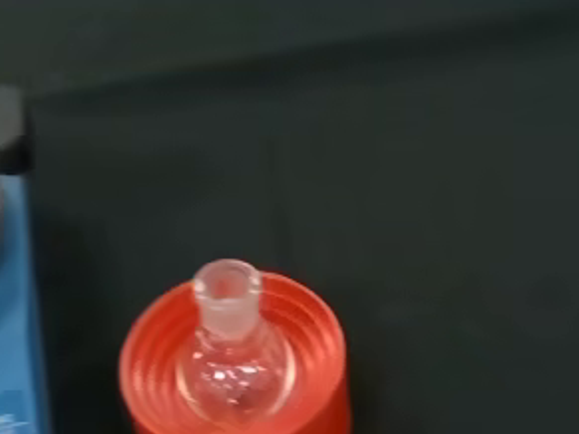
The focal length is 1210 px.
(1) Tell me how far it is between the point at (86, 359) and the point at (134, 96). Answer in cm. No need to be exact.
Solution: roughly 19 centimetres
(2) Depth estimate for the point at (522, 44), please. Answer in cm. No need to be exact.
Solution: I'd say 71 centimetres.
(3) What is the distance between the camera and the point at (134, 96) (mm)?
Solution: 703 millimetres.
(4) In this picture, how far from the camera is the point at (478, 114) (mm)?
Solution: 669 millimetres.
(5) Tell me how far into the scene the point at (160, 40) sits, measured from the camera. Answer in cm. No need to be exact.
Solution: Approximately 74 centimetres.
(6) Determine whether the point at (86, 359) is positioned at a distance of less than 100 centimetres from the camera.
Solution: yes
